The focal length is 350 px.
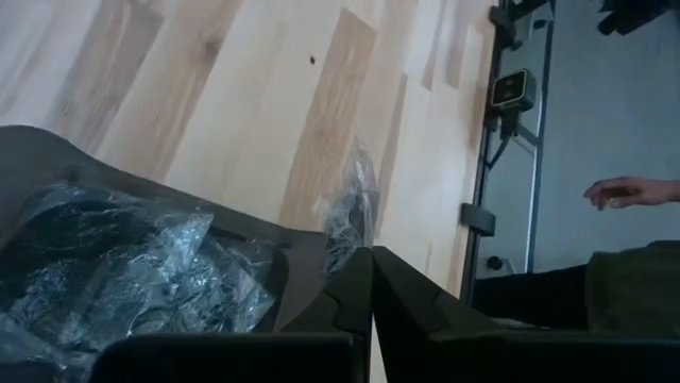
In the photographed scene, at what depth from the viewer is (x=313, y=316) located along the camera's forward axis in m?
0.063

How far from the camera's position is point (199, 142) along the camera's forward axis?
262 millimetres

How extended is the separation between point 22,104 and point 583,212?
261.9 cm

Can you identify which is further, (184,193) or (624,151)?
(624,151)

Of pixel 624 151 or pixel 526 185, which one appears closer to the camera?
pixel 526 185

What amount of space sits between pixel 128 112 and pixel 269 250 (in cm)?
14.0

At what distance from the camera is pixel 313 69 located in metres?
0.327

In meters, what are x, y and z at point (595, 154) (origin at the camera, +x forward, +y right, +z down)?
(2.361, 1.756, -0.278)

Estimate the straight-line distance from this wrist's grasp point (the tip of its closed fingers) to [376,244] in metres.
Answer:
0.229

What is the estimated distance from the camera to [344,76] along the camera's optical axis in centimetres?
34.5

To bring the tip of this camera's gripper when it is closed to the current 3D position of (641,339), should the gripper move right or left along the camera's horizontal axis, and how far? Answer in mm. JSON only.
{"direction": "right", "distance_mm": 21}

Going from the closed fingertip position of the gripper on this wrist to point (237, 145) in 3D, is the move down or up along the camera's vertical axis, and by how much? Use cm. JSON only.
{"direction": "up", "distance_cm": 5.9}

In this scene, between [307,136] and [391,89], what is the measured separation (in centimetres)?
12.4

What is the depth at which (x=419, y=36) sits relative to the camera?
16.33 inches

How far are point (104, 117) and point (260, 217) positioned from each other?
0.420 feet

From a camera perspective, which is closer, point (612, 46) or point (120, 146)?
point (120, 146)

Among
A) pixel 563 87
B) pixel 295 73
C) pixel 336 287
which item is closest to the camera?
pixel 336 287

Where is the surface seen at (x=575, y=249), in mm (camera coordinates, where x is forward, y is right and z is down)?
(2049, 1401, 327)

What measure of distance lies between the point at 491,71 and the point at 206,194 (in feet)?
1.388

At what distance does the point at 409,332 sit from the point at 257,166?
0.784 ft

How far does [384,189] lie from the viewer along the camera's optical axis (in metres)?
0.352

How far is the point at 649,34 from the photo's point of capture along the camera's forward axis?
127.27 inches

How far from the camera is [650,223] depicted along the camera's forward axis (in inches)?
104.94

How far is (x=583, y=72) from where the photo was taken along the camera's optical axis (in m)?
2.437

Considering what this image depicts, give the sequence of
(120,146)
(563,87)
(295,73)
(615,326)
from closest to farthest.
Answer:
(120,146) → (295,73) → (615,326) → (563,87)

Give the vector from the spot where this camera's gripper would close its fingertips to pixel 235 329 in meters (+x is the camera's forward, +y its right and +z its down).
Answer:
(0.128, -0.084, 0.074)

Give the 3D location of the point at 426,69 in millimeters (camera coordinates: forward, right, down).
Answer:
(414, 102, -151)
